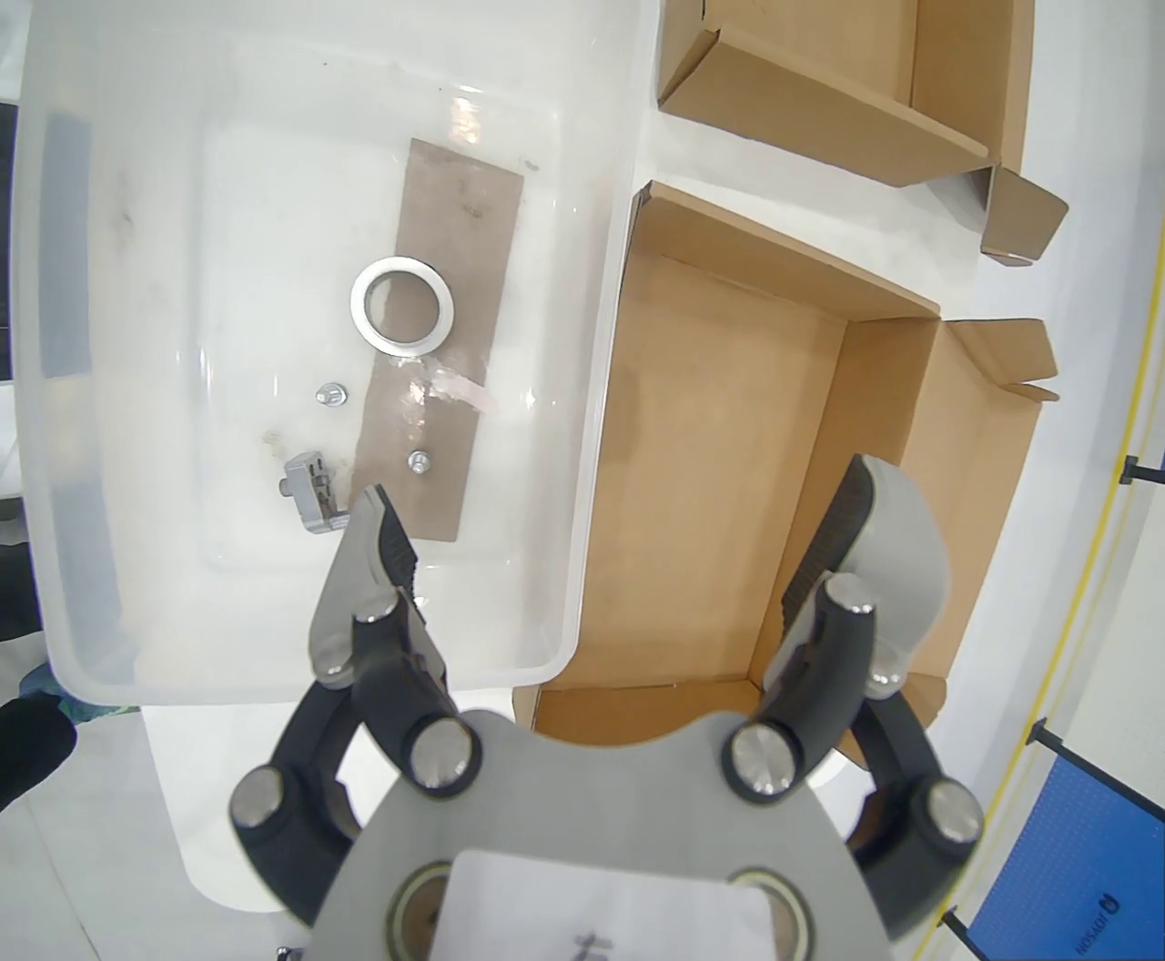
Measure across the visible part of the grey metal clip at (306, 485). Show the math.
Physical size ~ 4.2 cm
Edges: (294, 457), (327, 531)
Size in the image = sqrt((327 - 294)**2 + (531 - 457)**2) = 81 px
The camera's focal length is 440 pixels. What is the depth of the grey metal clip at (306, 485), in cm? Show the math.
Distance from the camera = focal length * physical size / size in the image = 440 * 4.2 / 81 = 22.8 cm
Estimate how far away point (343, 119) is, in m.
0.205
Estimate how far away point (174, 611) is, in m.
0.222
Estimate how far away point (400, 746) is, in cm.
6.3
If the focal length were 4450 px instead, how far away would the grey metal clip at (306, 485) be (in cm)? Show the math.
Distance from the camera = focal length * physical size / size in the image = 4450 * 4.2 / 81 = 230.7 cm
